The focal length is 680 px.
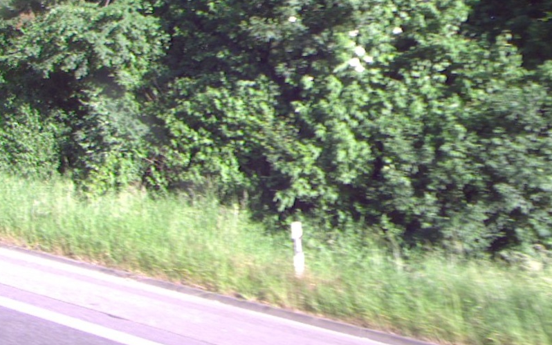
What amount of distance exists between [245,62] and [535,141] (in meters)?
6.05

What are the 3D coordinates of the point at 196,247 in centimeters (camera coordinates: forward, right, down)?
(1040, -121, 111)

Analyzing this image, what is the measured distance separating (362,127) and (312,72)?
64.4 inches

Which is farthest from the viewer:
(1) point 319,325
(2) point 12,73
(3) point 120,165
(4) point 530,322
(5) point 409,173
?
(2) point 12,73

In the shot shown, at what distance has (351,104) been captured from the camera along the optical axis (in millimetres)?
12801

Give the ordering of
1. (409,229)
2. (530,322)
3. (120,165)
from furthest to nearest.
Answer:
(120,165)
(409,229)
(530,322)

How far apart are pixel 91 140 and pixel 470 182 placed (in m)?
8.92

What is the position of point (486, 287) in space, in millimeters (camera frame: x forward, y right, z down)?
(8278, 2571, 1354)

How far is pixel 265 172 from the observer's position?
14237 millimetres

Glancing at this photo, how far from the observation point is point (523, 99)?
1051 cm

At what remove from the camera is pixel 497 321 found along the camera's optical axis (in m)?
8.00

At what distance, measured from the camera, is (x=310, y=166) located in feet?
41.5

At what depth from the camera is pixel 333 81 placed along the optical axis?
12743 mm

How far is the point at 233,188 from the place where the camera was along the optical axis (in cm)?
1406

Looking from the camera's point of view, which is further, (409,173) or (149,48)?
(149,48)

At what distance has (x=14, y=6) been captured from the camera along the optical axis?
17647 millimetres

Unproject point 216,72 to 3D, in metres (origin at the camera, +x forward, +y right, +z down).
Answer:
(15.06, -1.29, -2.12)

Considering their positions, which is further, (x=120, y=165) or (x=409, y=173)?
(x=120, y=165)

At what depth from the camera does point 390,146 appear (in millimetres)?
11816

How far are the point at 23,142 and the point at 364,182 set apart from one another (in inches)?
370

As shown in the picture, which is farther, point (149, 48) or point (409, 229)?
point (149, 48)

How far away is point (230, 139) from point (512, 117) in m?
6.05

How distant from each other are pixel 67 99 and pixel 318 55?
8202 mm
